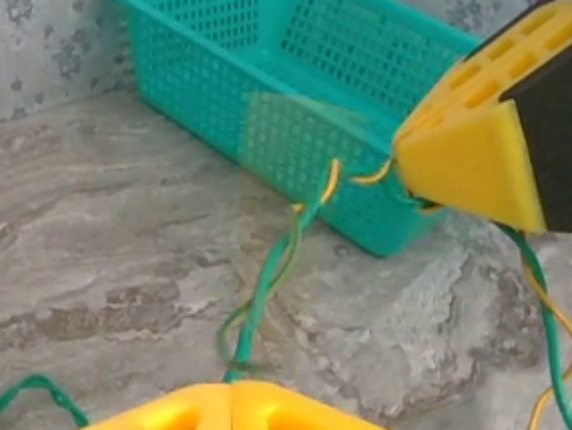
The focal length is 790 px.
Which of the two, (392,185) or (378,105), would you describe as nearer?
(392,185)

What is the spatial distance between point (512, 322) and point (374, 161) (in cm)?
15.8

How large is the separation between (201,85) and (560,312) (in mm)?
321

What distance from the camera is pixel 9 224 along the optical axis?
53.1 cm

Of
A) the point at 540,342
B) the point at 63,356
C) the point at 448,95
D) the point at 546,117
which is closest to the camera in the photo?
the point at 546,117

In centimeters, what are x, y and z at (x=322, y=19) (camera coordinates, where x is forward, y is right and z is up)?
(80.6, 3.7, 20.3)

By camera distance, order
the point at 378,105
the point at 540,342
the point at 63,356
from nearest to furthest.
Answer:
the point at 63,356
the point at 540,342
the point at 378,105

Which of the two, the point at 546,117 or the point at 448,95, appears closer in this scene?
the point at 546,117

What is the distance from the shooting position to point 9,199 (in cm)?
55.3

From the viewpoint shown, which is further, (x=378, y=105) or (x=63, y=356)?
(x=378, y=105)

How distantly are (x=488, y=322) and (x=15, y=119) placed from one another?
1.335 feet

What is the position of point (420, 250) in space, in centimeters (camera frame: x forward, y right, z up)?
(62.6, 10.3, -2.6)

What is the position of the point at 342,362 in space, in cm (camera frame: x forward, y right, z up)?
(51.0, 3.4, -9.1)

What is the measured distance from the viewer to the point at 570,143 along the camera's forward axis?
0.621 ft

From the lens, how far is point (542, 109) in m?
0.19

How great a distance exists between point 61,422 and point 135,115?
329mm

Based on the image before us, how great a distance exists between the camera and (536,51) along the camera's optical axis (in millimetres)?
197

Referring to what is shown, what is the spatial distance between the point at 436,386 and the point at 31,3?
0.42 m

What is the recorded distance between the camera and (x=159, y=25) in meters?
0.61

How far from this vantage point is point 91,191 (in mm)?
583

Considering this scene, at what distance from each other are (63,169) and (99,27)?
0.535ft

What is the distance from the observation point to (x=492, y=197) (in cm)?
19.9

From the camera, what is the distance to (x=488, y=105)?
193 mm
